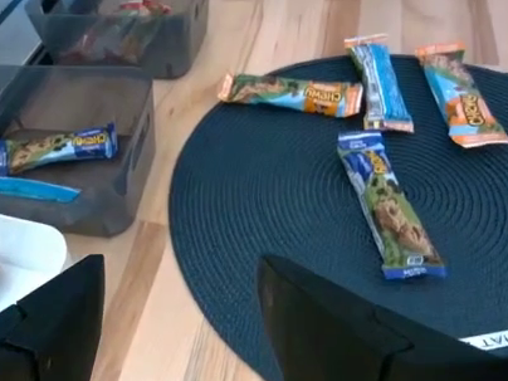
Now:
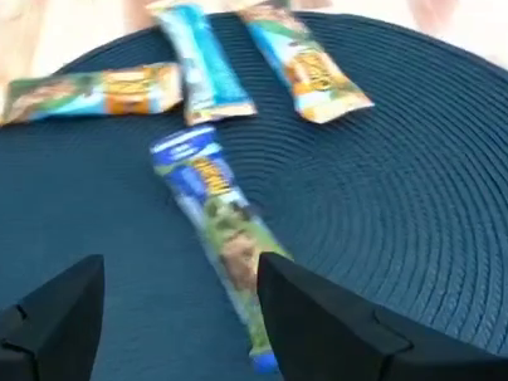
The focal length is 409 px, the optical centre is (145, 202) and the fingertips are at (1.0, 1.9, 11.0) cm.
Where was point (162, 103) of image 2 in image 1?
[346, 111]
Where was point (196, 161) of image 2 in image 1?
[367, 152]
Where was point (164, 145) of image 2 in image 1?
[345, 137]
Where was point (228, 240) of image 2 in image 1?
[381, 201]
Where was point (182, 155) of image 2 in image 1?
[357, 146]
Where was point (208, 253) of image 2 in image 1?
[364, 208]
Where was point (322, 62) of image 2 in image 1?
[478, 105]
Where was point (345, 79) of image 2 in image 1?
[493, 121]
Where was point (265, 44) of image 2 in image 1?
[436, 84]
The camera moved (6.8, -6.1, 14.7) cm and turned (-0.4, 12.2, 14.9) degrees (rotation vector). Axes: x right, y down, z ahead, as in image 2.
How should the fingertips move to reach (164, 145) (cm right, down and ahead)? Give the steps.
Same point in image 1: (345, 137)
Lens distortion: small
Corrected for the turn = (345, 137) rotated by (0.4, -12.2, -14.9) degrees = (226, 104)
Parallax in x = 226 - 164 = 62 px
Pixels from centre = 226 - 145 = 81 px
Depth = (focal length * move right - pixels from centre * move ahead) / parallax = (409 * 6.8 - 81 * 14.7) / 62 = (2781.2 - 1190.7) / 62 = 1590.5 / 62 = 25.7 cm
Right of the camera = (x - centre x) * depth / focal length = (164 - 145) * 25.7 / 409 = 1.2 cm
Down from the camera = (y - centre y) * depth / focal length = (145 - 202) * 25.7 / 409 = -3.6 cm
Offset = (right, down, depth) - fingertips = (1.2, -3.6, 25.7) - (1.0, 1.9, 11.0) = (0.2, -5.5, 14.7) cm
Would closing now pinch that exact spot? no
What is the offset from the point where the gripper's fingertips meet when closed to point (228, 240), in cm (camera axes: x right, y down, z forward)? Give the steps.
Same point in image 1: (381, 201)
Lens distortion: small
Corrected for the turn = (381, 201) rotated by (0.4, -12.2, -14.9) degrees = (270, 154)
Parallax in y = 154 - 240 = -86 px
Pixels from centre = 154 - 202 = -48 px
Depth = (focal length * move down - pixels from centre * move ahead) / parallax = (409 * (-6.1) - (-48) * 14.7) / (-86) = (-2494.9 - (-705.6)) / (-86) = -1789.3 / (-86) = 20.8 cm
Right of the camera = (x - centre x) * depth / focal length = (228 - 145) * 20.8 / 409 = 4.2 cm
Down from the camera = (y - centre y) * depth / focal length = (240 - 202) * 20.8 / 409 = 1.9 cm
Offset = (right, down, depth) - fingertips = (4.2, 1.9, 20.8) - (1.0, 1.9, 11.0) = (3.2, 0.0, 9.8) cm
Would closing now pinch that exact spot? no
